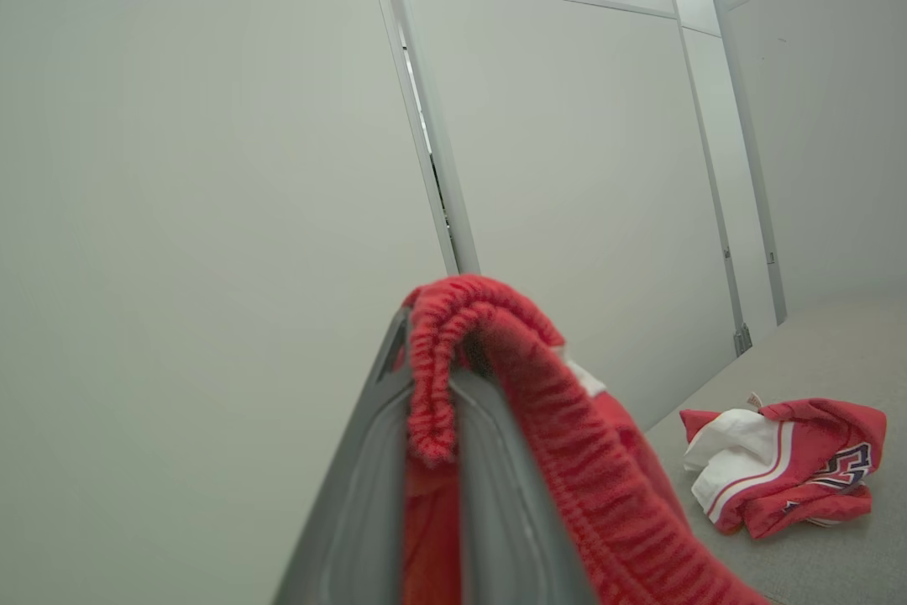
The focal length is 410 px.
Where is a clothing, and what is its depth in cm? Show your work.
Position in the image: (787, 456)
Edge pixels: (781, 404), (792, 523)
Apparent span = √((792 - 781)² + (523 - 404)²) = 120 px
True span ≈ 11.6 cm
Distance from the camera = focal length · true span / apparent span = 410 · 11.6 / 120 = 39.6 cm
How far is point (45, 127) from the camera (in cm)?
46.0
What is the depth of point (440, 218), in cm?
76.6
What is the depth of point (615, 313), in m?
0.999
